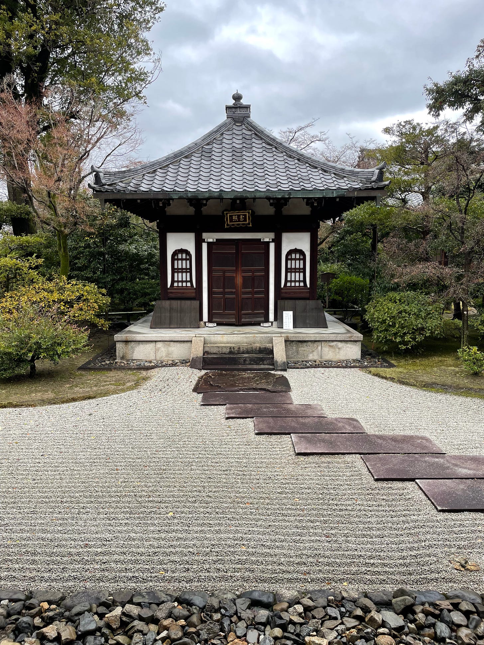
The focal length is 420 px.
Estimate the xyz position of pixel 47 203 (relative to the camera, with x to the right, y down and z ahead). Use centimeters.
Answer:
(-540, -329, 1170)

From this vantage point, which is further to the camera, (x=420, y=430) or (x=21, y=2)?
(x=21, y=2)

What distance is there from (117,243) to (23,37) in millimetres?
7119

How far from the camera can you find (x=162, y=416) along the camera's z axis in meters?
5.87

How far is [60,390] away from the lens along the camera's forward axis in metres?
7.46

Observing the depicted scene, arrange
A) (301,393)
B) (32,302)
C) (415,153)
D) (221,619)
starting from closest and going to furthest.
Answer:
(221,619), (301,393), (32,302), (415,153)

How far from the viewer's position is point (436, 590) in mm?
2729

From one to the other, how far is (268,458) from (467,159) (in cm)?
760

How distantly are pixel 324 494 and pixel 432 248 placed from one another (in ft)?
27.8

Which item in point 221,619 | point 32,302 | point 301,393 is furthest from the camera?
point 32,302

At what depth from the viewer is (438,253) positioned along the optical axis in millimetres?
10945

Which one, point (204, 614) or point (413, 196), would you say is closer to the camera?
point (204, 614)

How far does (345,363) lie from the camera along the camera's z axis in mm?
9305

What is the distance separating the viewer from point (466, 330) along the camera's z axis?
9227 millimetres

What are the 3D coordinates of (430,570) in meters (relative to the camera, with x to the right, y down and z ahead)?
(1.29, 1.69, 2.88)

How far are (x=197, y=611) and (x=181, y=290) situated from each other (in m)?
8.49

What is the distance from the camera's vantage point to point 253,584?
2766 millimetres

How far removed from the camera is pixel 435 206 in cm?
938

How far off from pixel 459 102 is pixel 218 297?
29.9 feet

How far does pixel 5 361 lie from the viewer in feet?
25.1

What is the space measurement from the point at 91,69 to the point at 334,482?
16030 mm

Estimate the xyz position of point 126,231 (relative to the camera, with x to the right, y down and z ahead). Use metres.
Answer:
(-3.76, -2.94, 13.67)

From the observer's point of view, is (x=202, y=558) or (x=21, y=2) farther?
(x=21, y=2)
